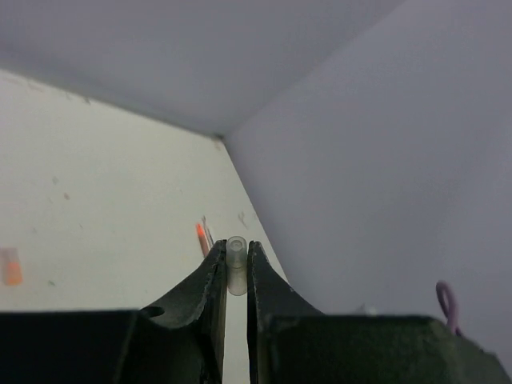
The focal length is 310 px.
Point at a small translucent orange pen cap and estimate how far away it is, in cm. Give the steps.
Location: (13, 276)
Edge pixels: (7, 248), (14, 285)
Size in the image = √((14 - 7)² + (285 - 248)²) = 38 px
Physical size ≈ 4.2 cm
Depth = focal length · physical size / size in the image = 310 · 4.2 / 38 = 34.3 cm
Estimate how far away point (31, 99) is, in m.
0.46
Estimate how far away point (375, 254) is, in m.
0.79
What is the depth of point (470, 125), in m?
0.71
